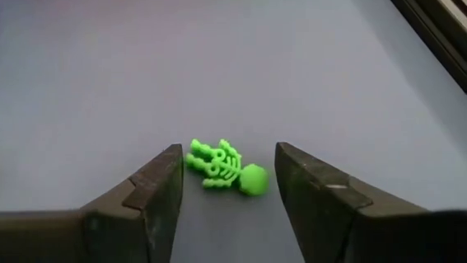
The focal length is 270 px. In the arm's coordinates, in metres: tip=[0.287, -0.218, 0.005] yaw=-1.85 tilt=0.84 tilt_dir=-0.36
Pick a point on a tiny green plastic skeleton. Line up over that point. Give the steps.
Tiny green plastic skeleton: at (224, 168)
Spot straight below the gripper: (227, 160)
Gap right in the picture ~ -0.001 m
Gap up in the picture ~ -0.003 m
Picture right, in the arm's axes = (cos(yaw), sin(yaw)) = (cos(-1.85), sin(-1.85)) = (-0.276, -0.961)
Picture up, in the arm's axes = (-sin(yaw), cos(yaw)) = (0.961, -0.276)
Move = gap right * picture right + gap up * picture up = -0.001 * (-0.276, -0.961) + (-0.003) * (0.961, -0.276) = (-0.003, 0.002) m
Target = tip + move = (0.287, -0.218) + (-0.003, 0.002) = (0.284, -0.216) m
Length of the move = sqrt((-0.003)**2 + 0.002**2) = 0.004 m
Lined up to begin with (within 0.02 m)? 0.004 < 0.02, so yes
